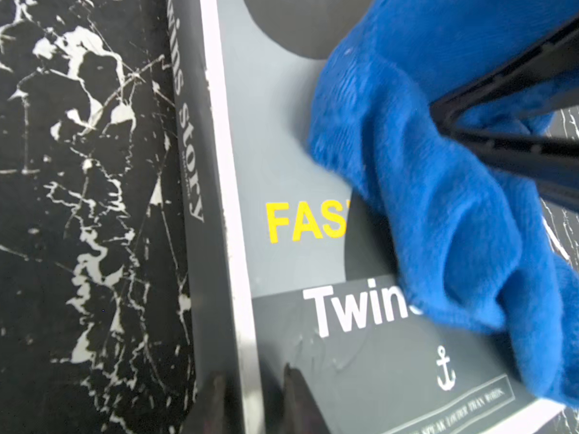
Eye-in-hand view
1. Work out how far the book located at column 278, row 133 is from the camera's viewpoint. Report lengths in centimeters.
~13.0 centimeters
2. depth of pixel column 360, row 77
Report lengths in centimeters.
~12.5 centimeters
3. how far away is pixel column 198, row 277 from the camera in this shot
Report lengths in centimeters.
~11.3 centimeters
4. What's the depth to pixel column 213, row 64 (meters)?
~0.105 meters
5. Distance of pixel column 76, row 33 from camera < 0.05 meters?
No
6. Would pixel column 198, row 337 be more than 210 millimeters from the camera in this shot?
No
